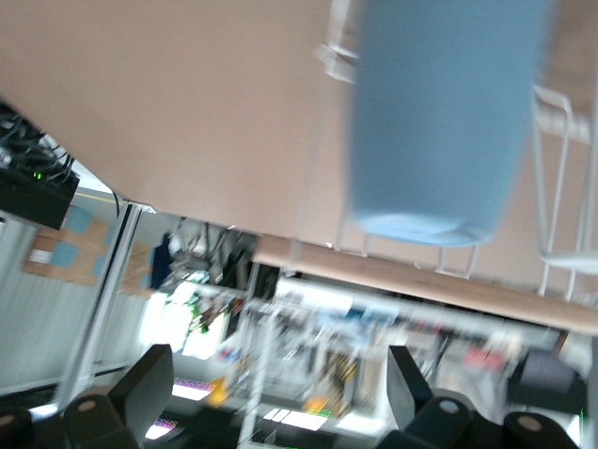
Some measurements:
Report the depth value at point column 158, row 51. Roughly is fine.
It's 32 centimeters away.
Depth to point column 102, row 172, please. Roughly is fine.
69 centimeters from the camera.
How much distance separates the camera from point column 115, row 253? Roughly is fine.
80 centimeters or so.
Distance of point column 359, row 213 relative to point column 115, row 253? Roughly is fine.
That's roughly 78 centimeters.
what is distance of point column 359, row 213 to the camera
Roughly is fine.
16 centimeters, roughly.
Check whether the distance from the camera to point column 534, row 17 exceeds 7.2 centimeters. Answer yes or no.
yes
